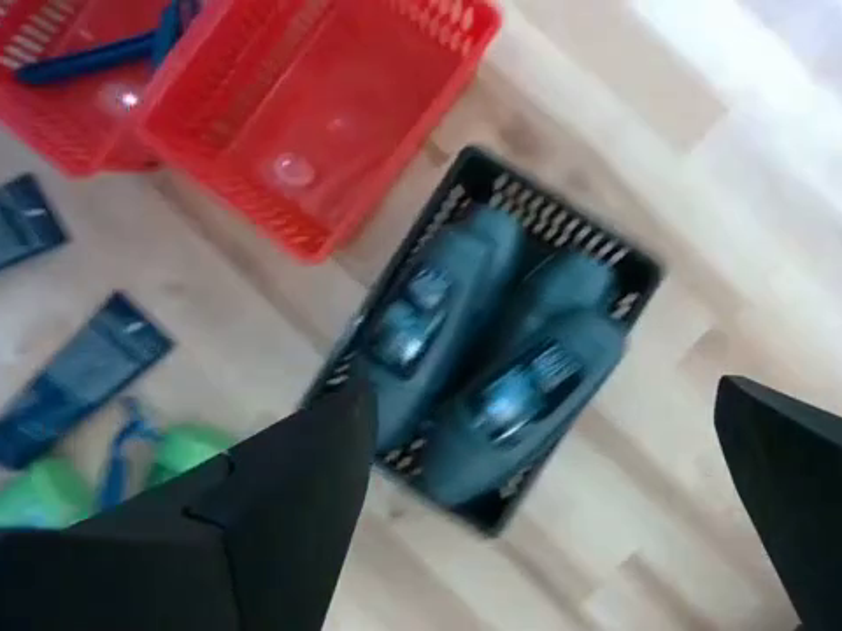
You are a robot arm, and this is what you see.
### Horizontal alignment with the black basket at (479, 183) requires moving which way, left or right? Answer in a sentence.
Relative to the end effector, the black basket at (479, 183) falls on the left.

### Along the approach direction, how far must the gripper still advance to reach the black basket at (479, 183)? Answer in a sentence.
Depth-wise, along the approach, the black basket at (479, 183) lies in front of the fingers by 19.4 centimetres.

